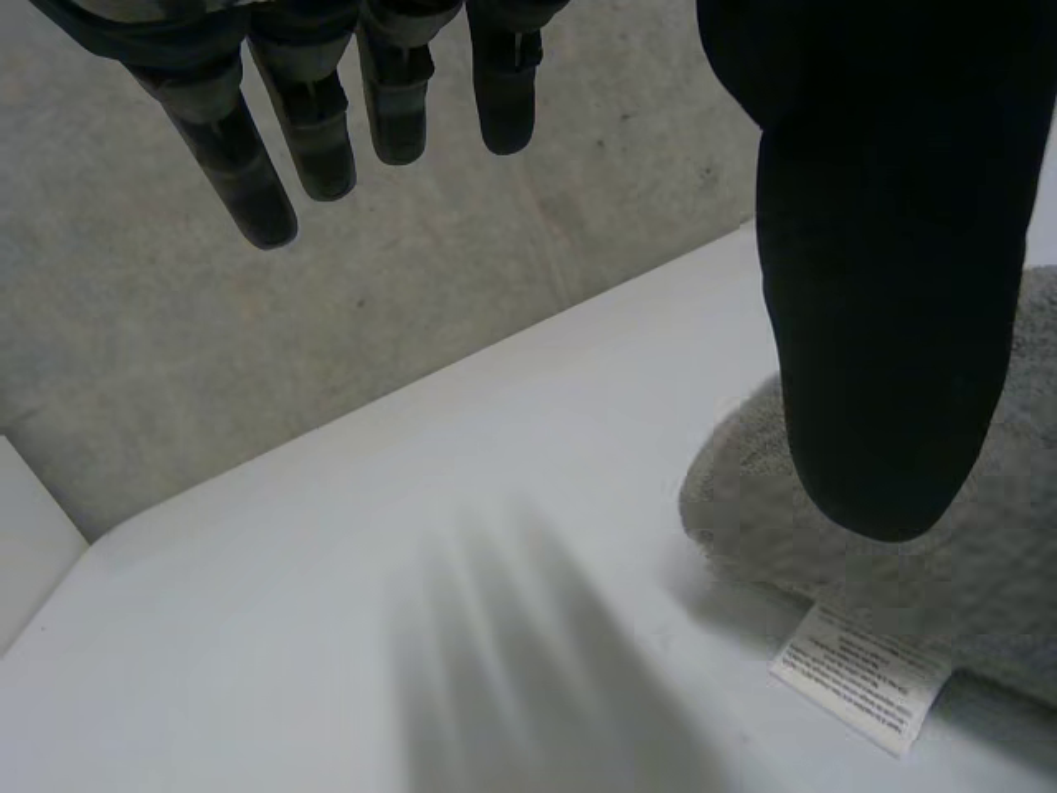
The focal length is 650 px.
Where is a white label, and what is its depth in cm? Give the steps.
Position in the image: (859, 669)
Opposite edges: (795, 632), (926, 711)
Size in pixels = √((926 - 795)² + (711 - 632)²) = 153 px
Physical size ≈ 4.2 cm
Distance from the camera = focal length · physical size / size in pixels = 650 · 4.2 / 153 = 17.8 cm
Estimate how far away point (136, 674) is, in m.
0.367
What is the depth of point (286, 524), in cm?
48.1
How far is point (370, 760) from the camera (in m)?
0.233
